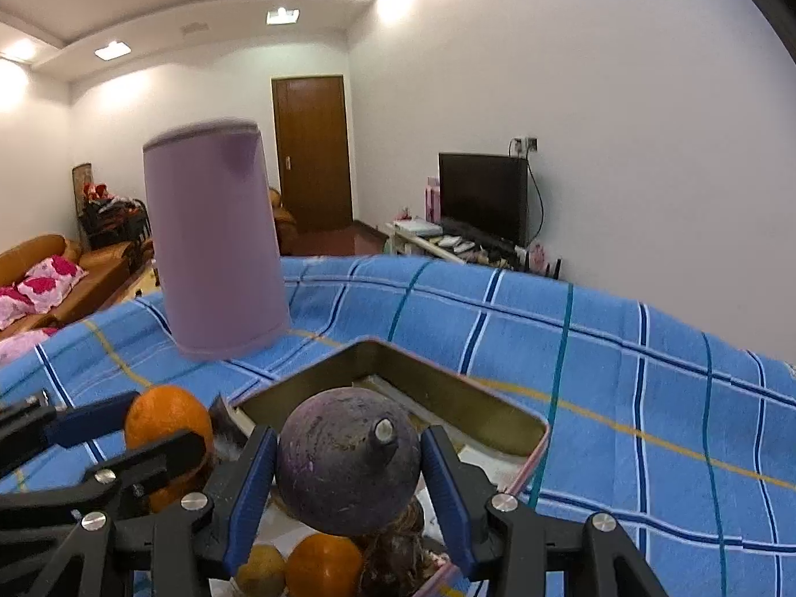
Give me the width of the round purple fruit, please. Measure in centimetres. No need to be exact. Don't use digits. Four centimetres
How far away does the television sit from the point where this was shot? Measure in centimetres. No need to be exact. Don't use digits. One hundred sixty-five centimetres
In this picture, how far from the camera is the round purple fruit? Measure in centimetres. No need to be exact. Don't use digits. Ten centimetres
need distance the round purple fruit at x=349, y=455 to the television at x=484, y=191
Measure in centimetres. No need to be exact. Don't use digits. One hundred ninety-one centimetres
